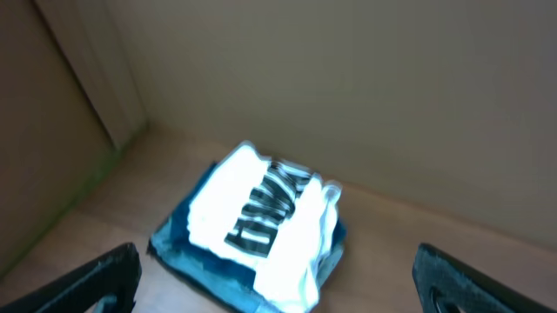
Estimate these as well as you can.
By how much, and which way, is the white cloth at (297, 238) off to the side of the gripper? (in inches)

1.1 inches right.

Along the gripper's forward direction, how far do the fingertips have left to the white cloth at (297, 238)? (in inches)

9.8 inches.

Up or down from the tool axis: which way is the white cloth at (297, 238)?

Down.

